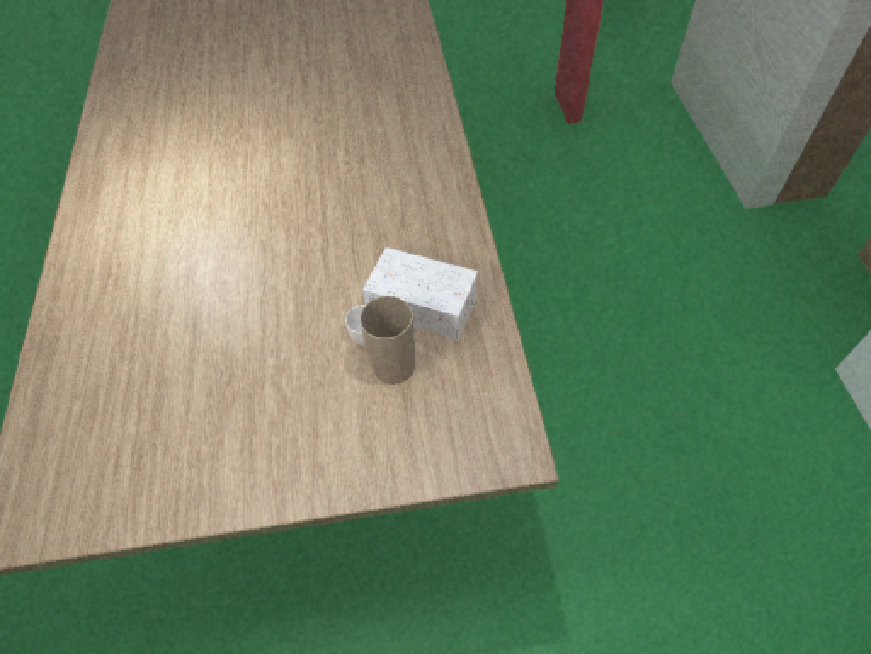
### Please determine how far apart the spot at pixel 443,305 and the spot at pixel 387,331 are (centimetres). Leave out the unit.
11

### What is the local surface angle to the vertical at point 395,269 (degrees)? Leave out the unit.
90

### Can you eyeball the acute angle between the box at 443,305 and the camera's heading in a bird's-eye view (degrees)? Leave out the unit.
67

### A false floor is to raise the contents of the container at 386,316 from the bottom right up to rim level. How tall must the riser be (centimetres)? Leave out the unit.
15

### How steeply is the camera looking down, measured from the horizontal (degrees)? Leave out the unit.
55

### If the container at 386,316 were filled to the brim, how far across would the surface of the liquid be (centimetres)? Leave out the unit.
8

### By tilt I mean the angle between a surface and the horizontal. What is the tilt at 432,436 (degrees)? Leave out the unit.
0

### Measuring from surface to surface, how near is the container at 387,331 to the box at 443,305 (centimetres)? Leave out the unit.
5

